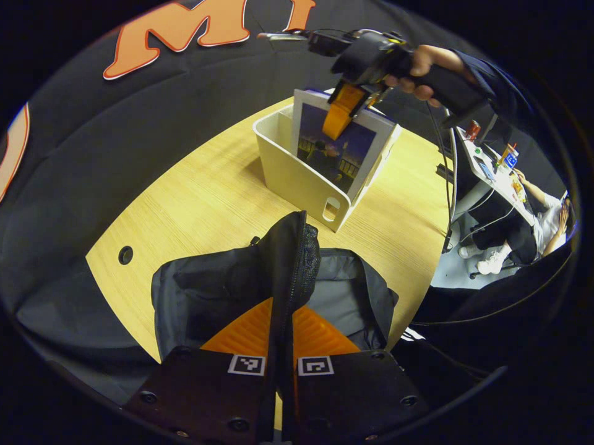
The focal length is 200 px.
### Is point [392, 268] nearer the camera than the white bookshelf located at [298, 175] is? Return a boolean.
false

